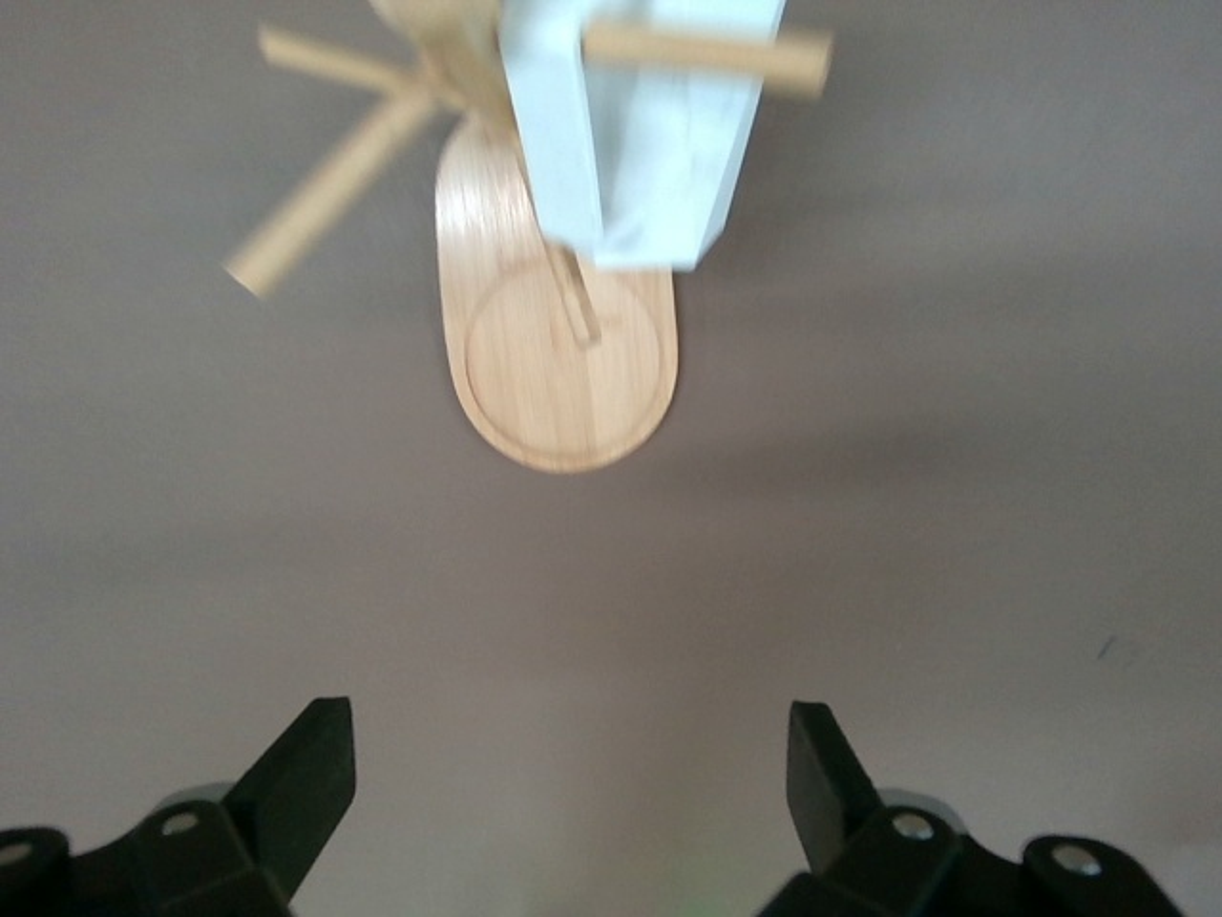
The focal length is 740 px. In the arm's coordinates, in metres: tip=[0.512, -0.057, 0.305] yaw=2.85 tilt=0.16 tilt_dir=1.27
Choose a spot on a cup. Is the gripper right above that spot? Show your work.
Cup: at (659, 144)
Spot straight below the gripper: (600, 446)
Error right in the image ≈ 0.024 m
Error up in the image ≈ 0.136 m
Image right, in the arm's axes = (cos(yaw), sin(yaw)) = (cos(2.85), sin(2.85)) = (-0.958, 0.287)
Image up, in the arm's axes = (-sin(yaw), cos(yaw)) = (-0.287, -0.958)
Move = error right × image right + error up × image up = 0.024 × (-0.958, 0.287) + 0.136 × (-0.287, -0.958) = (-0.062, -0.123) m
Target = tip + move = (0.512, -0.057) + (-0.062, -0.123) = (0.450, -0.180) m
Length of the move = √((-0.062)² + (-0.123)²) = 0.138 m
Lined up (within 0.02 m)? 0.138 ≥ 0.02, so no
